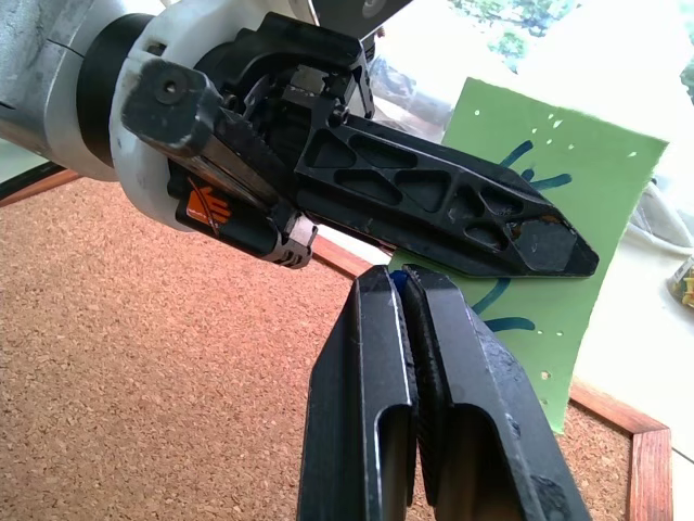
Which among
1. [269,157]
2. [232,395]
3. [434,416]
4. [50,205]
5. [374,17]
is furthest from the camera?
[50,205]

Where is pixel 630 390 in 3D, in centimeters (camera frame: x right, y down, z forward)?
(14.8, 6.6, 21.4)

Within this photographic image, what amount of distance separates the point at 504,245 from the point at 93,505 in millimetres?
164

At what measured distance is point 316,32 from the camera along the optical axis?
0.357ft

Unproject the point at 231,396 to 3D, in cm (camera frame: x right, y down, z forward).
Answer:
(-4.9, 6.1, 19.1)

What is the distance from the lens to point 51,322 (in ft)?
0.66

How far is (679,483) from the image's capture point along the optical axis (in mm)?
199

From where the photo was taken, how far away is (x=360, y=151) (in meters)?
0.11

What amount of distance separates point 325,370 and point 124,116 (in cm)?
6.0

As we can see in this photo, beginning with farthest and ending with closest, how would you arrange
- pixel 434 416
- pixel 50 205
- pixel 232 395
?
pixel 50 205
pixel 232 395
pixel 434 416

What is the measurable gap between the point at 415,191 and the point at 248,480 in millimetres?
131

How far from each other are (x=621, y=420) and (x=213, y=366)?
0.679 feet

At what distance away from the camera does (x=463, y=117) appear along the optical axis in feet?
0.39

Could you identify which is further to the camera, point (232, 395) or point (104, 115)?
point (232, 395)

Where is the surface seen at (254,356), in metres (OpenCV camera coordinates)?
(-0.043, 0.047, 0.209)

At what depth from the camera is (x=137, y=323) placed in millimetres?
210

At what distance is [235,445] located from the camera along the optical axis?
17.5 cm

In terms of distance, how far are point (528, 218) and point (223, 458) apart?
0.14 metres

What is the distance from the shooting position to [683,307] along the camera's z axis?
27.3cm

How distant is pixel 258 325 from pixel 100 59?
14.6cm

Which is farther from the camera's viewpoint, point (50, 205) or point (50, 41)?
point (50, 205)

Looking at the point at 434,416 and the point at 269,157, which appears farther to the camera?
the point at 269,157

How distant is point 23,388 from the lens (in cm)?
17.6
